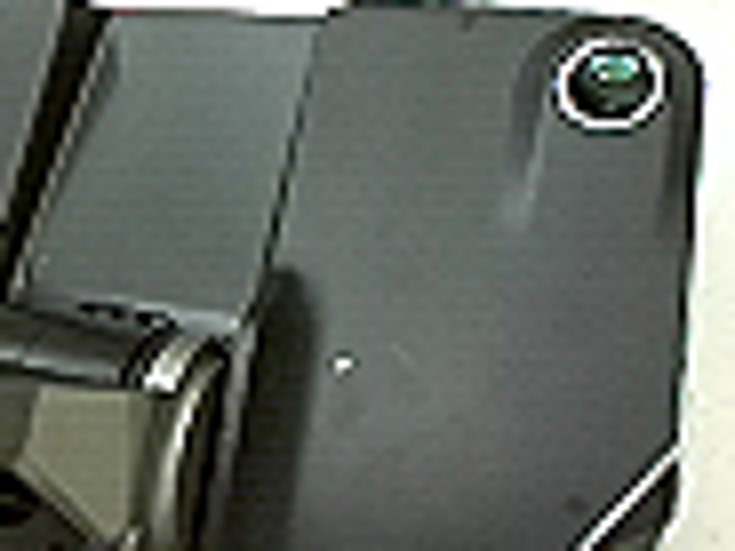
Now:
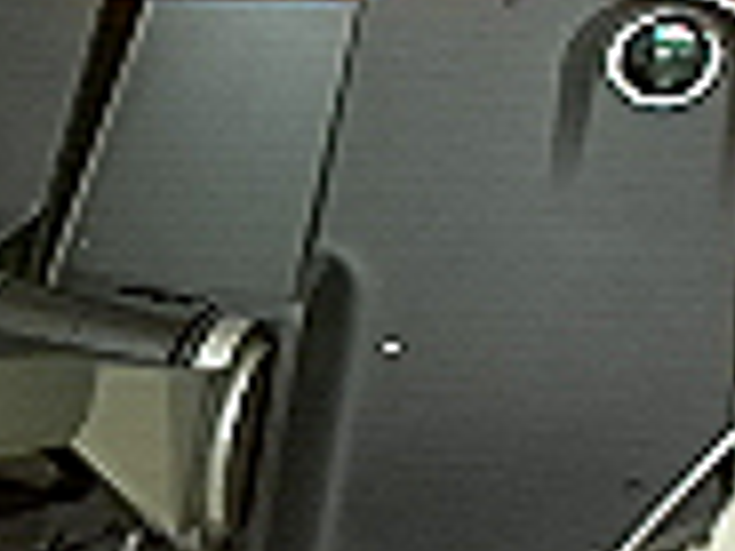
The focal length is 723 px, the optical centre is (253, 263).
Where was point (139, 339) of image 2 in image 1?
[92, 357]
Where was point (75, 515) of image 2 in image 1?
[18, 537]
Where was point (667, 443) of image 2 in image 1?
[610, 461]
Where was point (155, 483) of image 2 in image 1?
[101, 504]
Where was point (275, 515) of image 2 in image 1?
[230, 532]
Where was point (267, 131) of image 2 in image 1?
[227, 149]
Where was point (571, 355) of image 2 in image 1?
[519, 372]
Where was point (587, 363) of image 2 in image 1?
[535, 380]
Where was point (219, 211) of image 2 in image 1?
[179, 228]
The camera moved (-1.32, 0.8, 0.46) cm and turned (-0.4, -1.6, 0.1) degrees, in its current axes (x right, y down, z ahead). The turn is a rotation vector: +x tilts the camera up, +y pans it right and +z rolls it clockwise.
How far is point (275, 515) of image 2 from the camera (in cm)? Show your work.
In image 1: (230, 532)
Lens distortion: small
With the camera's turn undone = (230, 532) rotated by (0.4, 1.6, -0.1) degrees = (251, 526)
Disparity in x = 251 - 275 = -24 px
Pixels from centre = 251 - 253 = -2 px
Depth = (focal length × move right - pixels from centre × move ahead) / disparity = (723 × (-1.32) - (-2) × 0.46) / (-24) = (-954.36 - (-0.92)) / (-24) = -953.44 / (-24) = 39.7 cm
